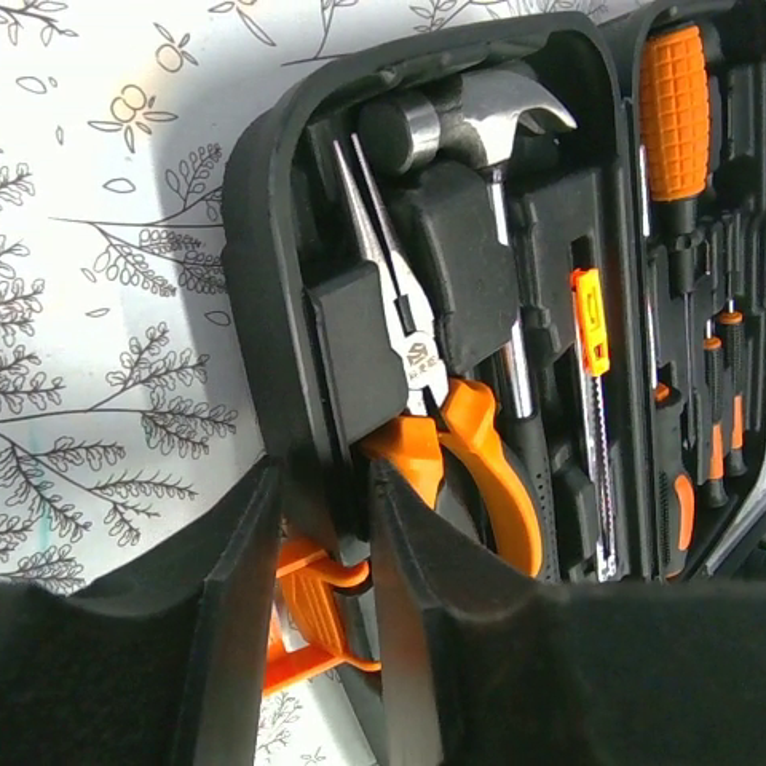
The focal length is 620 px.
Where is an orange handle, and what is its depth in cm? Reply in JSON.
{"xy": [672, 88], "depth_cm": 22.6}
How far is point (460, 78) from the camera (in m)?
0.158
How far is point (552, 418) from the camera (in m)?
0.219
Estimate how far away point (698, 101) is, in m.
0.231
